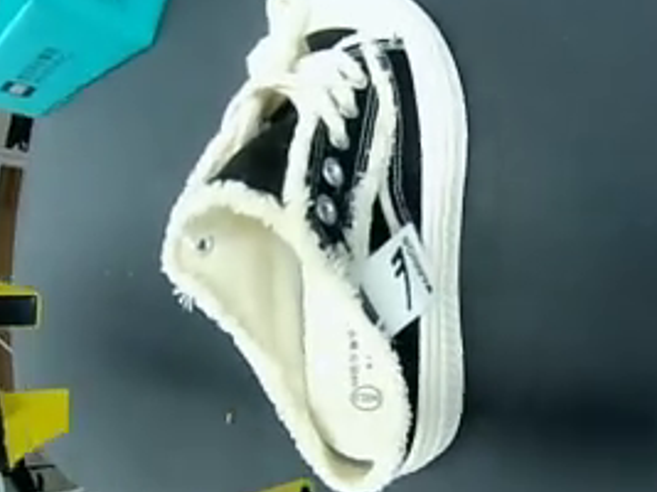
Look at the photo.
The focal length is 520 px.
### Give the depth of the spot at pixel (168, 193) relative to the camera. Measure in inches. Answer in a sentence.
The camera is 16.1 in from the spot at pixel (168, 193).

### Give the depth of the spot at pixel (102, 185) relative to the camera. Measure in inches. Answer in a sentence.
The camera is 19.5 in from the spot at pixel (102, 185).

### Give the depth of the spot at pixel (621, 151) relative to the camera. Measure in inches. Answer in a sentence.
The camera is 7.9 in from the spot at pixel (621, 151).

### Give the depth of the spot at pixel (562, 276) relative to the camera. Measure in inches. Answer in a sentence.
The camera is 8.3 in from the spot at pixel (562, 276).

